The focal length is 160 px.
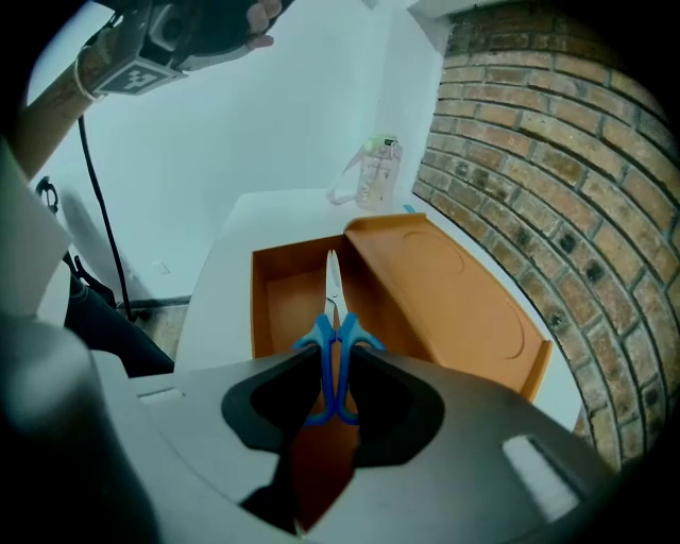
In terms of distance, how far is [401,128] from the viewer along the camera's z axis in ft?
1.336

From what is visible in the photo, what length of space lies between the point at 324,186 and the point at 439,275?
46.9cm

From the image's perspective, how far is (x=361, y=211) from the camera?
1.272 feet

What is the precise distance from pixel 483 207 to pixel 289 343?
0.510 metres

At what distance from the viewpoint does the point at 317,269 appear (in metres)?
0.228

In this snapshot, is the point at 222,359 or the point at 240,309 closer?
the point at 222,359

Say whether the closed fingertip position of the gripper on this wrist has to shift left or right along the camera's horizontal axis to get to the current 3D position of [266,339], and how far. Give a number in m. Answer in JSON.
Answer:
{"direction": "left", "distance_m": 0.064}

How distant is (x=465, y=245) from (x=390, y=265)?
32.2 centimetres

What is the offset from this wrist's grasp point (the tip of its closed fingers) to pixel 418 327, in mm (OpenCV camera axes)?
(72, -4, 13)

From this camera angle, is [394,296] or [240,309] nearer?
[394,296]

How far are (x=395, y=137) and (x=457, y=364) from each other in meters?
0.407

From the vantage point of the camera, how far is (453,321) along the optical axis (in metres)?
0.120

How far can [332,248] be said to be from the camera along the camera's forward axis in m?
0.208

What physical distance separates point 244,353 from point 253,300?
0.069 meters

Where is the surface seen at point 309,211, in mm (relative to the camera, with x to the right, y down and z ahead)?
(-70, -135, 366)

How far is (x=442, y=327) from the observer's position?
4.63 inches

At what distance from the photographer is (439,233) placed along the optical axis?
0.206 metres

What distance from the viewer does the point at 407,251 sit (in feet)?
0.589

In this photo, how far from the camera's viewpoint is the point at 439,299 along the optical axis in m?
0.136

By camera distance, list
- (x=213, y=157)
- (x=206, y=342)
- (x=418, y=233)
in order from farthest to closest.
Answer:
(x=213, y=157)
(x=418, y=233)
(x=206, y=342)

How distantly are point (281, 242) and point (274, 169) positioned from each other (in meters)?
0.323

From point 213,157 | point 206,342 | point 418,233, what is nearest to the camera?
point 206,342

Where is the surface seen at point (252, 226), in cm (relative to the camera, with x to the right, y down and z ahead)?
(-18.3, -8.8, 30.8)

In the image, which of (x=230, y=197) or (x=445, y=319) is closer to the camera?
(x=445, y=319)

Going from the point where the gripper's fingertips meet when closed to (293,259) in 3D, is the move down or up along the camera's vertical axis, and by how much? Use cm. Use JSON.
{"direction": "up", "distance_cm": 6.5}

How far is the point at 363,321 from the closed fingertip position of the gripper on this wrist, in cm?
8.7

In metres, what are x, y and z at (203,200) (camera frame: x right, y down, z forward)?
(-0.474, -0.239, 0.435)
